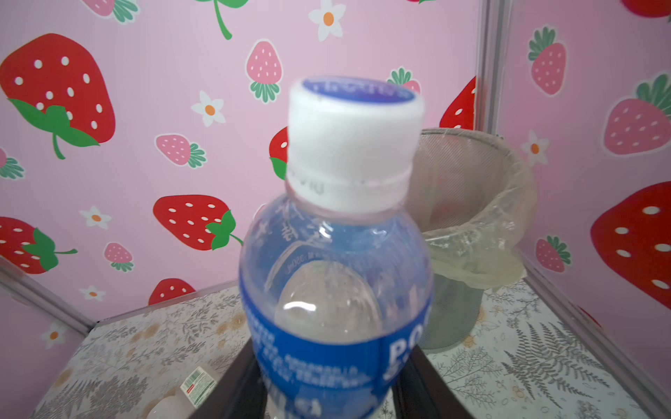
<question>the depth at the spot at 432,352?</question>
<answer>40.6 centimetres.</answer>
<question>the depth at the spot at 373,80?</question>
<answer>47.1 centimetres.</answer>
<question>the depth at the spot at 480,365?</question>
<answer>37.5 centimetres.</answer>
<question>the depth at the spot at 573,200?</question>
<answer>38.2 centimetres.</answer>
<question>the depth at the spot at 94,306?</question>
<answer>70.2 centimetres.</answer>
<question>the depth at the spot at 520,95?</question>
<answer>42.8 centimetres.</answer>
